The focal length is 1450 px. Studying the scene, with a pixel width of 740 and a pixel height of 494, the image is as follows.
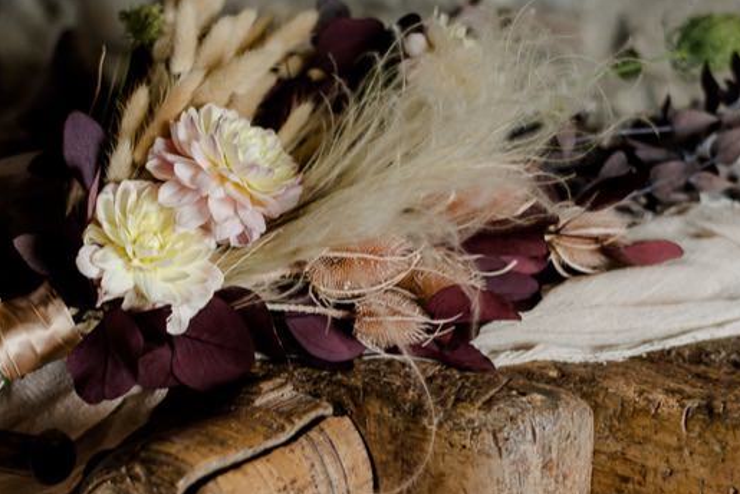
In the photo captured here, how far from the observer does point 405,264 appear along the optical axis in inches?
33.9

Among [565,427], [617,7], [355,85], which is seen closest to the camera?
[565,427]

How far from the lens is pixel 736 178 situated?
1.13 metres

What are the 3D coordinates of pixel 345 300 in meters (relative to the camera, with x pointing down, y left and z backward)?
(0.03, 0.01, -0.88)

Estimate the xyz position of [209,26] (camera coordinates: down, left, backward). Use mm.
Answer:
(-149, 109, -980)

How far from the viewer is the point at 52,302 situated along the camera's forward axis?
0.86m

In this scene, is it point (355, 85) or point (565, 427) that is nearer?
point (565, 427)

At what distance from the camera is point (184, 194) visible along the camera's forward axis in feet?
2.75

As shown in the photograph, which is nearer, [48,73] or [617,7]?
[48,73]

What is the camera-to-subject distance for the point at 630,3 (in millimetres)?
1422

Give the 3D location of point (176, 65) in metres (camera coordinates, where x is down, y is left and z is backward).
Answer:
(-0.11, 0.12, -0.88)

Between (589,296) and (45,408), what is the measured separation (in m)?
0.36

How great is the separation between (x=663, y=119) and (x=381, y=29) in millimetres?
256

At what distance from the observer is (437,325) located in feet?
2.86

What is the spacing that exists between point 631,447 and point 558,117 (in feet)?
0.76

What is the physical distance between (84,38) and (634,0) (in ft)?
2.14

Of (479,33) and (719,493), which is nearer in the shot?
(719,493)

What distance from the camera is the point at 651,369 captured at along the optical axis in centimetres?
90

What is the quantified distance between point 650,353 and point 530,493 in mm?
168

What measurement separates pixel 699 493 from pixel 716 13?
1.97 feet

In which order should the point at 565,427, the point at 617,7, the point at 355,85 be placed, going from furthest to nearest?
the point at 617,7
the point at 355,85
the point at 565,427

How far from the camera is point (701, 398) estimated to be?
2.78 ft

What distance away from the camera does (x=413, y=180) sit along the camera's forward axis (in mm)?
861
